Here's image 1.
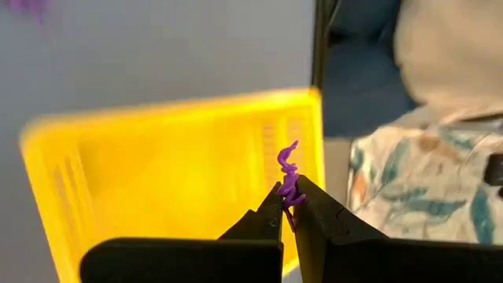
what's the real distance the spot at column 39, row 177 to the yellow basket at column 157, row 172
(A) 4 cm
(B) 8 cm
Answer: B
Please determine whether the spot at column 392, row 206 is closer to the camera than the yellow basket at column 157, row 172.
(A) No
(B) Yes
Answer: A
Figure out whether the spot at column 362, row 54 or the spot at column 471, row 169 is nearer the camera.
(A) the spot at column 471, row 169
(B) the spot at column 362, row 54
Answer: B
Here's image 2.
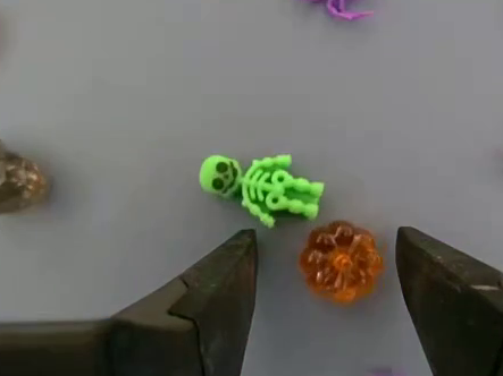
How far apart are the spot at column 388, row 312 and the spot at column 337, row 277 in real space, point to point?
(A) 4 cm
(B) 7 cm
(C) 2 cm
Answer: C
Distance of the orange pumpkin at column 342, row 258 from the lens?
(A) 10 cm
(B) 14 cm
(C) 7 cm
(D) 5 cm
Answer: A
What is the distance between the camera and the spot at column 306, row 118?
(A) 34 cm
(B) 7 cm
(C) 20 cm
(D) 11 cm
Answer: D
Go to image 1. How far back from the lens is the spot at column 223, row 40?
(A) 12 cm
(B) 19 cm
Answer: B
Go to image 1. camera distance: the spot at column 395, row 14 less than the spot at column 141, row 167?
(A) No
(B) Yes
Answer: A
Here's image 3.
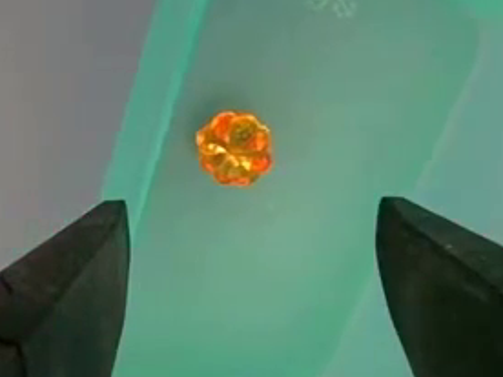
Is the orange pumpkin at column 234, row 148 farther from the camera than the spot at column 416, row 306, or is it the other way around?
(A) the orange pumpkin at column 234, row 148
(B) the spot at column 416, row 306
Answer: A
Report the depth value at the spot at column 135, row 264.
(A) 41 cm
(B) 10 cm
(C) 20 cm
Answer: C
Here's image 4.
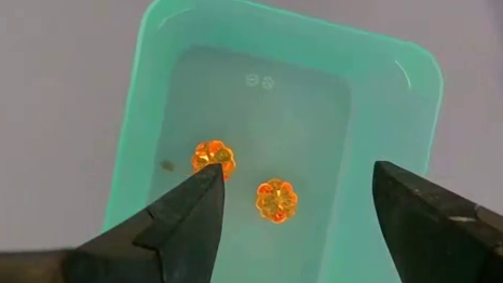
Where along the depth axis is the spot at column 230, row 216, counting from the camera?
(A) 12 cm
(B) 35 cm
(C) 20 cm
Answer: C
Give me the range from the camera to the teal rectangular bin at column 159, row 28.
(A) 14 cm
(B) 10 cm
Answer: A
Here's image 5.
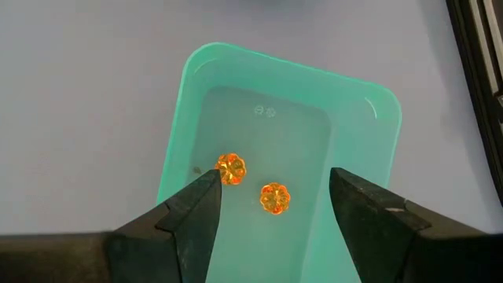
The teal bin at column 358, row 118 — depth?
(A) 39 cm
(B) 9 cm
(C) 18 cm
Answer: C
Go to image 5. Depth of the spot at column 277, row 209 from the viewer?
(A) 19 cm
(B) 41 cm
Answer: A
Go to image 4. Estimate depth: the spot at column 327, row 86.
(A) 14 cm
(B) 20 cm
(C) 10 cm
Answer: B
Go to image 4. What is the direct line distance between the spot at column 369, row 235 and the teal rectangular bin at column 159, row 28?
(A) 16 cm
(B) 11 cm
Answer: A
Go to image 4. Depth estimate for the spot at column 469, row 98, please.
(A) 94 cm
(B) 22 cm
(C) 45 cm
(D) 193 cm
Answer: B
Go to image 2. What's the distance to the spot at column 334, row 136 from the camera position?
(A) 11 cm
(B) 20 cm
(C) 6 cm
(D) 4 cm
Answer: A
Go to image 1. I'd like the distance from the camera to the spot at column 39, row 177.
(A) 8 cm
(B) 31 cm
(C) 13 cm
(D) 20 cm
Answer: A
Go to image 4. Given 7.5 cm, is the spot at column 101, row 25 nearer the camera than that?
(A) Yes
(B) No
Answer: B
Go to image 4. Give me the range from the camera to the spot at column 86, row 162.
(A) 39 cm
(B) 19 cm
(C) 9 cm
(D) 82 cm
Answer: B
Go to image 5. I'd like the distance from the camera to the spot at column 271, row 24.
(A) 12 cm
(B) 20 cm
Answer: B
